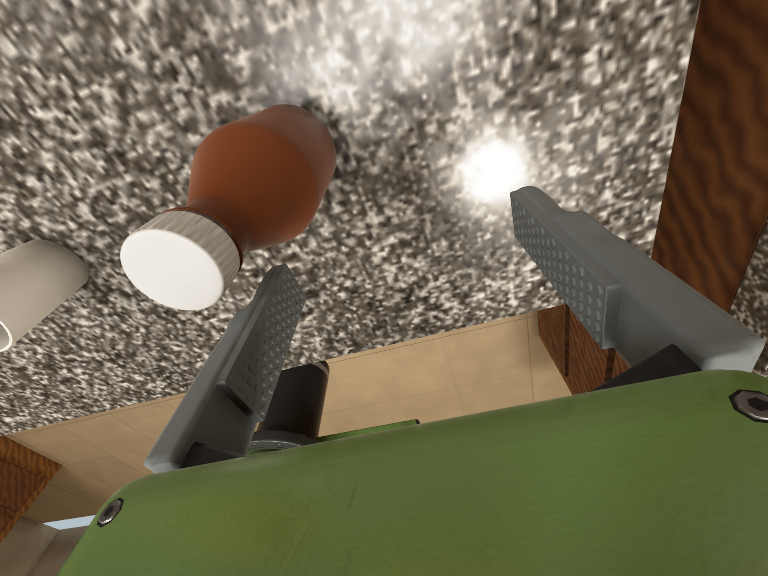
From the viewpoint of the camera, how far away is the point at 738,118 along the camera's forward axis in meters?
0.372

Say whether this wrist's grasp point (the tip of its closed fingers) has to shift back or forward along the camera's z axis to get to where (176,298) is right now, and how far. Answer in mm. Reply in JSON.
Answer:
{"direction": "back", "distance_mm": 31}

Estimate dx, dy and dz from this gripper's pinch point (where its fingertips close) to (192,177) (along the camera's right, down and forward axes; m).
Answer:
(-0.096, -0.034, 0.001)

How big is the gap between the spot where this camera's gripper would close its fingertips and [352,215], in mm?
153

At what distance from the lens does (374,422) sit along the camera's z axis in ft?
7.019

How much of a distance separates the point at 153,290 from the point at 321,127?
169 mm

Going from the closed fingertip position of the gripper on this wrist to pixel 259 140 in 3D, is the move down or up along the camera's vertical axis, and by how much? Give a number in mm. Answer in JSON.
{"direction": "up", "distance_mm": 55}

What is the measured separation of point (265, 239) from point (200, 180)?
36mm

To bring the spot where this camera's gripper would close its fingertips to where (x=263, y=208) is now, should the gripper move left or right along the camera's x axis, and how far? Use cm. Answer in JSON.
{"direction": "left", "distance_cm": 6.2}

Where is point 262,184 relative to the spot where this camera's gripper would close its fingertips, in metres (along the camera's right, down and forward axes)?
(-0.063, -0.031, 0.000)

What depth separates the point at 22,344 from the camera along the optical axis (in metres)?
0.385

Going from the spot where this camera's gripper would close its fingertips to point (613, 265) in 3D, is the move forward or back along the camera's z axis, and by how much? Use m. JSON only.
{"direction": "back", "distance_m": 0.069}

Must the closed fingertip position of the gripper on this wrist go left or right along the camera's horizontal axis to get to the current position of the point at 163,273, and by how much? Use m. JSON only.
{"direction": "left", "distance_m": 0.083}

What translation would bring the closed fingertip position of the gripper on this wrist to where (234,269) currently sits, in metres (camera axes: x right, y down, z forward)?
(-0.064, 0.010, -0.025)

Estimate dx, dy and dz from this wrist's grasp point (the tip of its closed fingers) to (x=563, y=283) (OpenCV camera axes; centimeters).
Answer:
(5.0, 1.6, -4.7)

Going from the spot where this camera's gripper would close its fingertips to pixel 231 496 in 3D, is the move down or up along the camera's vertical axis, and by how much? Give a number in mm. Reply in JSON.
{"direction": "down", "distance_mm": 50}

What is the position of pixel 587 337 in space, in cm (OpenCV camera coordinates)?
(64.0, 15.6, 97.9)

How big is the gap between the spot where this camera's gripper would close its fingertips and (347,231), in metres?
0.159

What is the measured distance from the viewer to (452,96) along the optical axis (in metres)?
0.231
